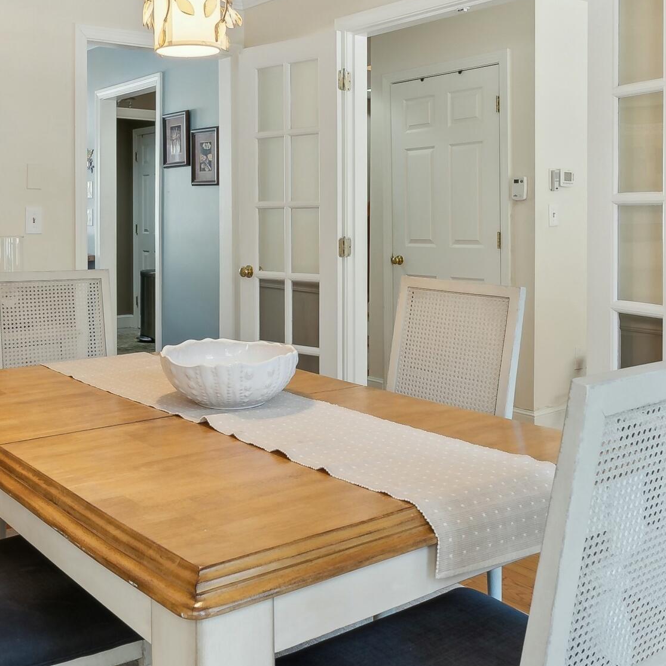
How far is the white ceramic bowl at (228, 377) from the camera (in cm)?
195.4
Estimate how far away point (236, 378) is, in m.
1.891
